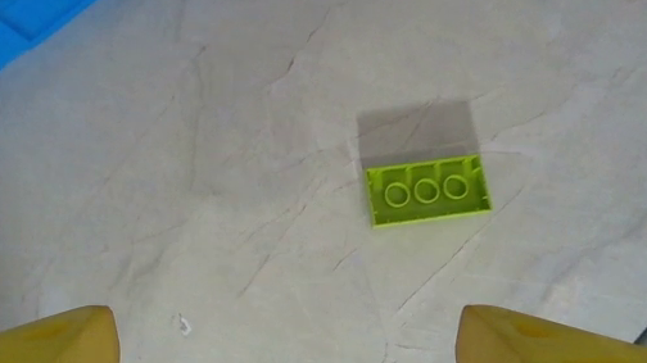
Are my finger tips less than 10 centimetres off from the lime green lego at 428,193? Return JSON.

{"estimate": false}

